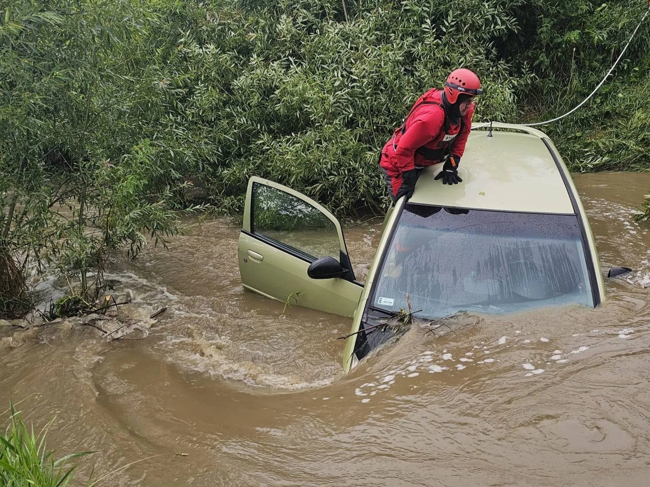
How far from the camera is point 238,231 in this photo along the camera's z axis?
747 cm

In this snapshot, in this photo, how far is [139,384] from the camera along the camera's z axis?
144 inches

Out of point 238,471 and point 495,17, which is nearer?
point 238,471

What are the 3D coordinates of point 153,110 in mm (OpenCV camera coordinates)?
(-1652, -1277, 5414)

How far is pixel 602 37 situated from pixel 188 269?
721 centimetres

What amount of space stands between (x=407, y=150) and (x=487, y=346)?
1972 millimetres

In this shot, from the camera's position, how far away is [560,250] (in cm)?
342

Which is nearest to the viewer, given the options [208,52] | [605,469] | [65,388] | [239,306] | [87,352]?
[605,469]

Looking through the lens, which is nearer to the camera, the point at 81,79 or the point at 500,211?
the point at 500,211

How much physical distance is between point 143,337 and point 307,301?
144 centimetres

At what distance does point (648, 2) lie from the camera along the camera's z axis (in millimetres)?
8680

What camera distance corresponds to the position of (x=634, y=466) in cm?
201

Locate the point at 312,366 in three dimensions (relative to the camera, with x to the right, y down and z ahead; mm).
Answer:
(-86, 872, 3975)

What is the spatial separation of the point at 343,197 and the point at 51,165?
3.41 meters

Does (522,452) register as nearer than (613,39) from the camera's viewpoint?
Yes

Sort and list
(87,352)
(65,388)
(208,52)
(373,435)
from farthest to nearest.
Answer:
(208,52) → (87,352) → (65,388) → (373,435)

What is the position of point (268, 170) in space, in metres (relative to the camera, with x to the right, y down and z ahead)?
(-0.75, -0.97, 7.43)

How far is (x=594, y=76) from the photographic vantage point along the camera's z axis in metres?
9.02

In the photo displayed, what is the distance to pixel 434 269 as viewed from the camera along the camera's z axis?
11.3 feet

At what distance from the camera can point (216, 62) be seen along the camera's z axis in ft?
25.7

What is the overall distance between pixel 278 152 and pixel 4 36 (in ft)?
12.0

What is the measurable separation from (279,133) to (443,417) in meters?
5.83

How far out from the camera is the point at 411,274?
3457mm
